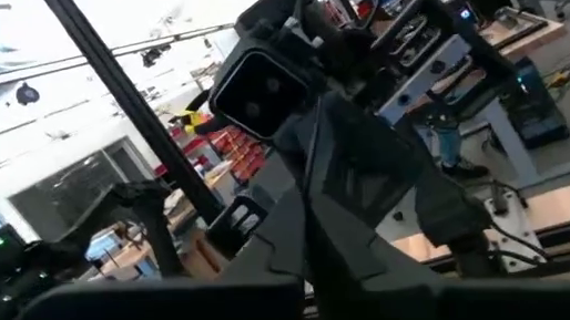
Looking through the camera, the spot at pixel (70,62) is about 311 cm away.
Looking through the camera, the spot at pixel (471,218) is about 50 cm away.
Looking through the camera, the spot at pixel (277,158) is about 19 cm away.
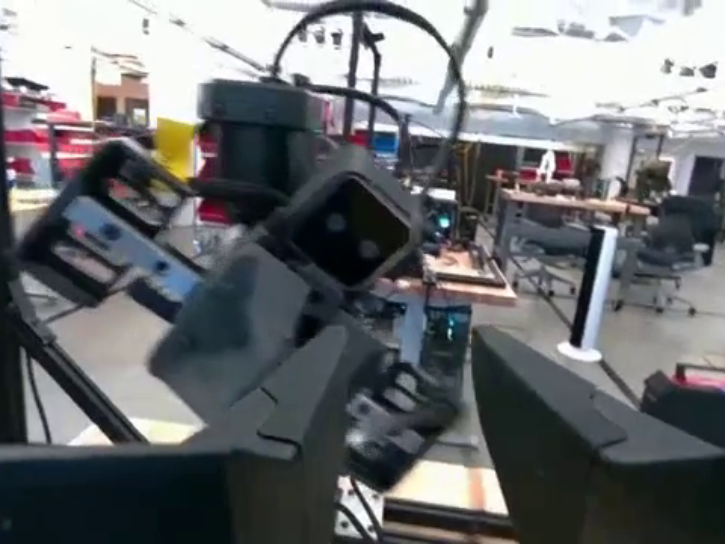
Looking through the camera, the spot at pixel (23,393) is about 56 cm away.
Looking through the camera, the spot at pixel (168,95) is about 490 cm away.
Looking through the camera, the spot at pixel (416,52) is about 459 cm away.
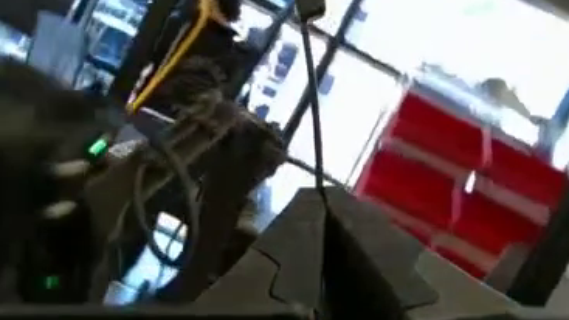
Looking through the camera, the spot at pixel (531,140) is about 337 cm away.
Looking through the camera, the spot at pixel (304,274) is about 7 cm away.
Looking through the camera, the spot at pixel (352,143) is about 359 cm away.
